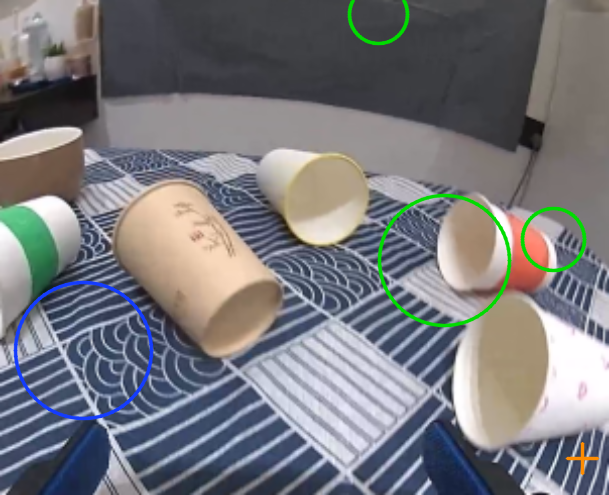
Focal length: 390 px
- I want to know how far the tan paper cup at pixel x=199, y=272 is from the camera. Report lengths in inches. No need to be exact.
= 7
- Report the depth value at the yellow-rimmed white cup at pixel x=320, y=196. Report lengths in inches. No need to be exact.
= 12
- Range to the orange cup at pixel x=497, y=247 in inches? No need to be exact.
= 10
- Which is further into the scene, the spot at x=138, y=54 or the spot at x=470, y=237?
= spot at x=138, y=54
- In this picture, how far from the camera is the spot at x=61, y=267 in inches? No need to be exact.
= 9
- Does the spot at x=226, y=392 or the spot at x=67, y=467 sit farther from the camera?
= spot at x=226, y=392
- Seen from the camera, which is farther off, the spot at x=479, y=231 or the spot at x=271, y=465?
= spot at x=479, y=231
